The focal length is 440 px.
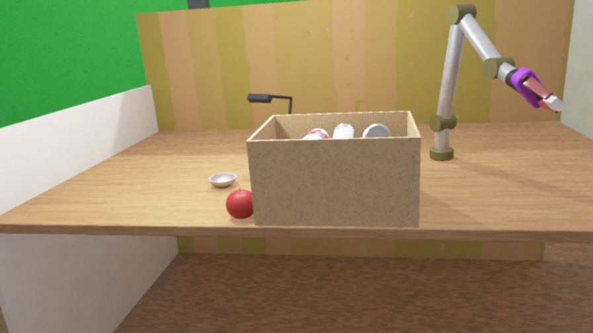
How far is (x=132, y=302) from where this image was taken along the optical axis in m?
1.98

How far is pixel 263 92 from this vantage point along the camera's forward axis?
2.09 m

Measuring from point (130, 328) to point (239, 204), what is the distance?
1097 mm

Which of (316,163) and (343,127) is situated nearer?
(316,163)

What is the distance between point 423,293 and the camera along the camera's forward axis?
195.0cm

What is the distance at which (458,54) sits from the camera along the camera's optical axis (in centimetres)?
136.0

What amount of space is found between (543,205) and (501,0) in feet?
3.54

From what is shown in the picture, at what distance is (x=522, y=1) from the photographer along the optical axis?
5.907 ft

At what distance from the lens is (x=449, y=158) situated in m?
1.49

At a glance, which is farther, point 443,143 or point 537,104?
point 443,143

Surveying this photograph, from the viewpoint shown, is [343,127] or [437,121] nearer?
[343,127]

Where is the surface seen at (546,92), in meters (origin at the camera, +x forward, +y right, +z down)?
(1.070, 0.609, -0.182)

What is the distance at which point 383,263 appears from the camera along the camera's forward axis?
220.3 cm

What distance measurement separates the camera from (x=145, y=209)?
1.25m

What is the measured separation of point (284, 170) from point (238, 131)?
1.12 meters

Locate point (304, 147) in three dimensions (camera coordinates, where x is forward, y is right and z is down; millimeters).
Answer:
(1019, 19, -44)

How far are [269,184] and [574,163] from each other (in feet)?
3.28
